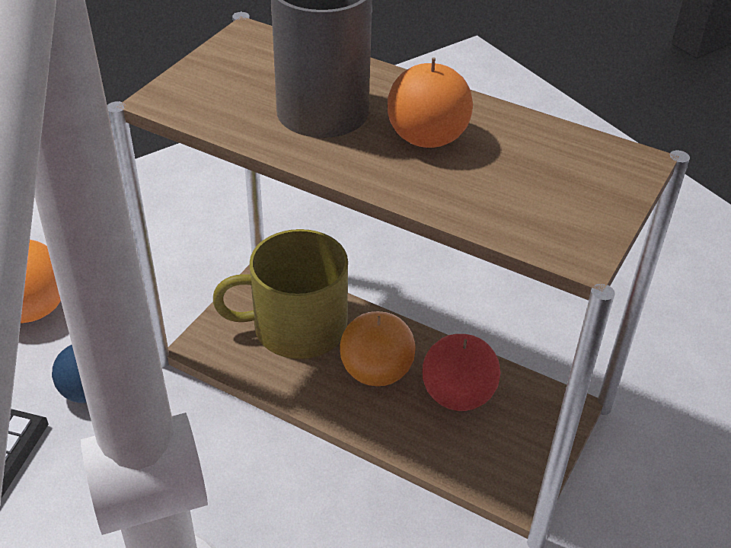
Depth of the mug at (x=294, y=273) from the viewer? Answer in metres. 0.960 meters
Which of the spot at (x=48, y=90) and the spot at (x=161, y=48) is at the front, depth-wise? the spot at (x=48, y=90)
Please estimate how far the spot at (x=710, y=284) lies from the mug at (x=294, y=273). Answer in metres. 0.438 meters
